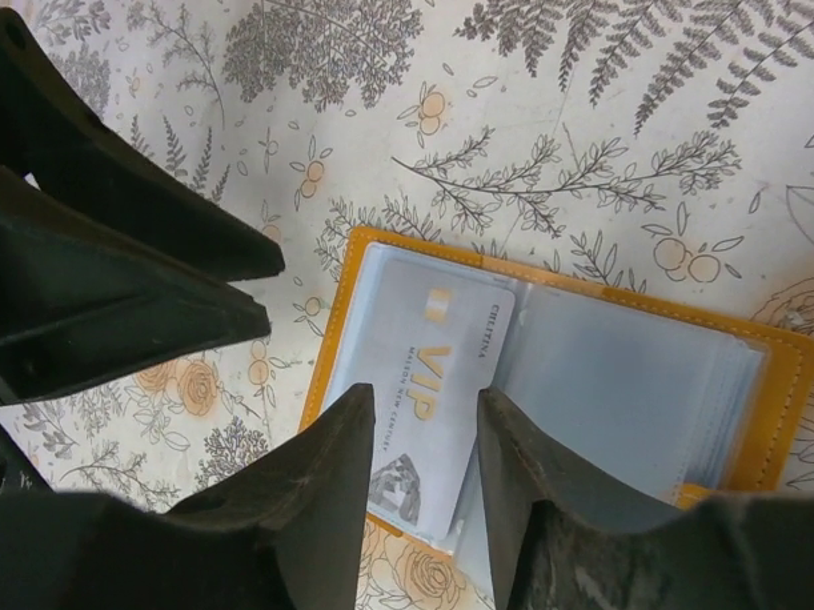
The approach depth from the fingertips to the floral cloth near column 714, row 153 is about 61 mm.
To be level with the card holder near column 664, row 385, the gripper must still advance 10 mm.
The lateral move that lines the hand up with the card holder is 68 mm to the right.
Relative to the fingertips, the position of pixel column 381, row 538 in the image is lower.
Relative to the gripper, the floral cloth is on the right.
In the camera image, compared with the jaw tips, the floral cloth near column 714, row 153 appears higher.
